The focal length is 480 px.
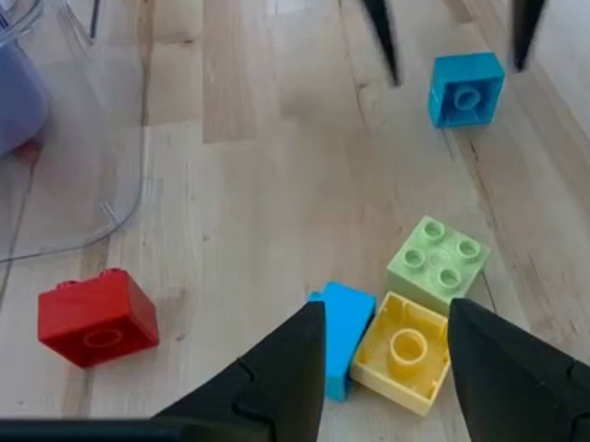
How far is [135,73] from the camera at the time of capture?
0.990ft

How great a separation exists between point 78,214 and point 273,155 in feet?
0.326

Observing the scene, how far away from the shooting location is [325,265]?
212mm

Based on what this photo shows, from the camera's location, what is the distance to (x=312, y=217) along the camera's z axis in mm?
228

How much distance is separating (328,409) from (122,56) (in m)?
0.253

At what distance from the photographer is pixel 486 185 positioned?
8.99 inches

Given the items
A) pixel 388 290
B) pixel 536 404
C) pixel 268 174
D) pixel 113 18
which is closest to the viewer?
pixel 536 404

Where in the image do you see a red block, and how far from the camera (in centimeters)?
(95, 316), 17.5 centimeters

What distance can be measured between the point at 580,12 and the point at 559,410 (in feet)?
1.105

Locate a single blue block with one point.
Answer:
(466, 88)

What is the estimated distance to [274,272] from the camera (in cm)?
21.3

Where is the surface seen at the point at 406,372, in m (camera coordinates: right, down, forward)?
(0.039, 0.053, 0.160)

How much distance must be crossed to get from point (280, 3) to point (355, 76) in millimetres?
94

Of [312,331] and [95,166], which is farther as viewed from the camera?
[95,166]

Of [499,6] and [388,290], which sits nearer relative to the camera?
[388,290]

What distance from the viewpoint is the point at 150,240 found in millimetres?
230

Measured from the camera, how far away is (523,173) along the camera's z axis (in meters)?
0.230

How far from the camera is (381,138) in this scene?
25.4 cm

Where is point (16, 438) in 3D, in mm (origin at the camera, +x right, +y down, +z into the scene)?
(-20, 16, 36)
